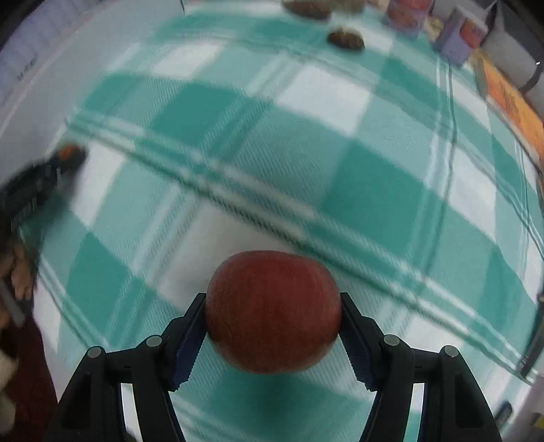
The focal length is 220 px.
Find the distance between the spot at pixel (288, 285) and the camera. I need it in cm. It's roughly 8.4 centimetres from the lens.
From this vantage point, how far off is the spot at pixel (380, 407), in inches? The spot at pixel (380, 407) sits about 1.5 inches away.
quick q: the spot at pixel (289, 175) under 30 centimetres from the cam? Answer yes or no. yes
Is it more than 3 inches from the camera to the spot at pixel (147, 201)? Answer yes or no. yes
